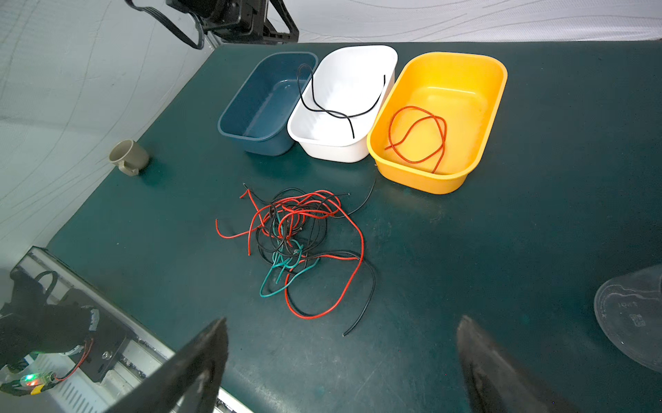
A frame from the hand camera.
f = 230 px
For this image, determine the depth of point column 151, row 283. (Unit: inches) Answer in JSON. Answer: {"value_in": 16.4}
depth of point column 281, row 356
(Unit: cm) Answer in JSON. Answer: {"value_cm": 31.4}
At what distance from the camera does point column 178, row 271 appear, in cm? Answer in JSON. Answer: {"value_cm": 41.6}
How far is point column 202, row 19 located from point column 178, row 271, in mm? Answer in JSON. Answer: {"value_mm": 374}
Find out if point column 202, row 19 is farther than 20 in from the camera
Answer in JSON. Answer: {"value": false}
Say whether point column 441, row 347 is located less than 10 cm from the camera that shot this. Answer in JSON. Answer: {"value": false}
